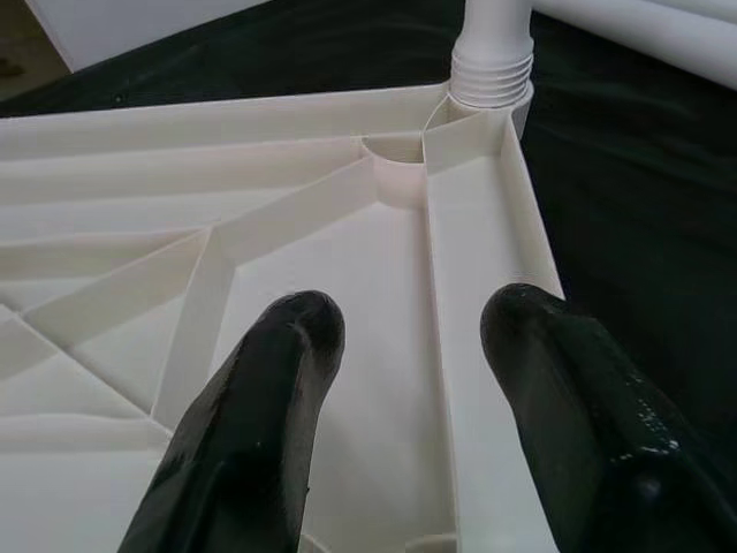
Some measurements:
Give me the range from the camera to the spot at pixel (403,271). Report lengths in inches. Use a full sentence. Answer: The camera sees the spot at pixel (403,271) at a depth of 9.1 in.
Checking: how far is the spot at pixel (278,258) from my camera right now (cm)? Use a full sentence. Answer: The spot at pixel (278,258) sits 24.5 cm from the camera.
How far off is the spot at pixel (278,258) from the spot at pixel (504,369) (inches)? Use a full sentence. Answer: The segment joining the spot at pixel (504,369) and the spot at pixel (278,258) has a length of 6.8 in.
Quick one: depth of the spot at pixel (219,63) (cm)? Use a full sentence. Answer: Looking through the camera, the spot at pixel (219,63) is about 47.0 cm away.
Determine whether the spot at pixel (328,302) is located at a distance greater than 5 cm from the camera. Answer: yep
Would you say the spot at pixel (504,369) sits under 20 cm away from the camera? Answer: yep
